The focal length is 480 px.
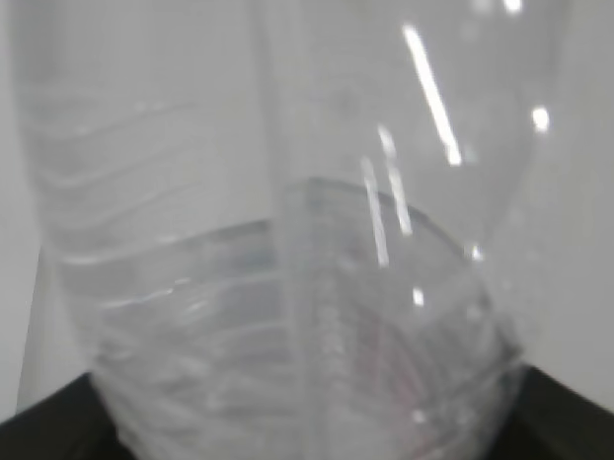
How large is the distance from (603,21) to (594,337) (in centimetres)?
23.9

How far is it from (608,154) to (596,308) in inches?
4.35

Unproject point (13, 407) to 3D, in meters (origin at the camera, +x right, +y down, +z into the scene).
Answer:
(-0.217, 0.131, 0.367)

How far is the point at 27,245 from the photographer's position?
1.326 ft

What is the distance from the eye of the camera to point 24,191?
40.6cm

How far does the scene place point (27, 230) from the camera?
0.405m

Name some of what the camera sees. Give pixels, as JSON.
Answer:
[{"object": "bottle", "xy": [289, 191]}]

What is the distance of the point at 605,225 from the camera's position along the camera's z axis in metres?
0.340

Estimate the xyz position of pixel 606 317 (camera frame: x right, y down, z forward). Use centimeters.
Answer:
(20.3, 5.9, 33.2)

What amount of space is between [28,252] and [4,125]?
103 mm

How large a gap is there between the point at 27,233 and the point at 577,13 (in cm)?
47.5

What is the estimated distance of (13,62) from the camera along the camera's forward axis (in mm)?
387

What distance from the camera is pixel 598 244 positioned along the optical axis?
33.9cm

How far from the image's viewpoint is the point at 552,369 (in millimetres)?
338

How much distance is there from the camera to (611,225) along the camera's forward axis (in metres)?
0.340
